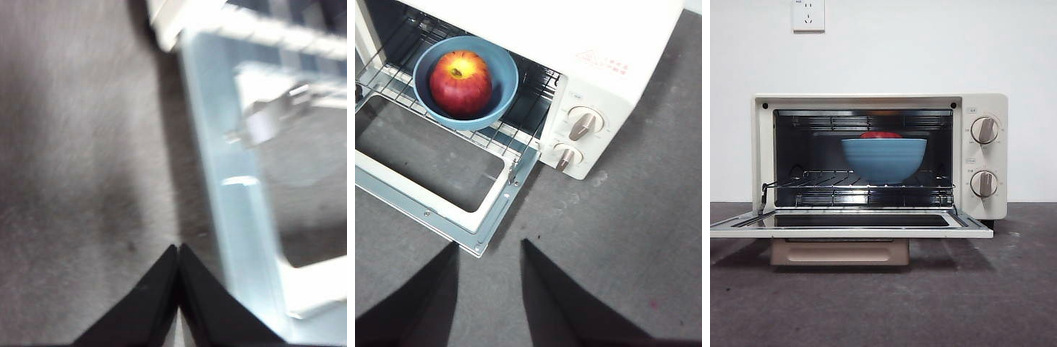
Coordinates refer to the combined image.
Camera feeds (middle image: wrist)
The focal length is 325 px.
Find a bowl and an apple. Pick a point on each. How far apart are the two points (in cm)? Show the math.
Bowl: pixel (501, 101), depth ≈ 38.9 cm
Apple: pixel (461, 83), depth ≈ 36.2 cm
Gap across the image ≈ 4.7 cm
Depth gap = 38.9 - 36.2 = 2.7 cm
Total distance = sqrt(gap across the image^2 + depth gap^2) = sqrt(4.7^2 + 2.7^2) = 5.4 cm
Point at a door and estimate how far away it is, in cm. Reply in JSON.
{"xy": [490, 210], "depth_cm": 40.9}
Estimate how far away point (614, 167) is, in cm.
47.8
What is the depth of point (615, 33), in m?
0.306
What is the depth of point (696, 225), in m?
0.443
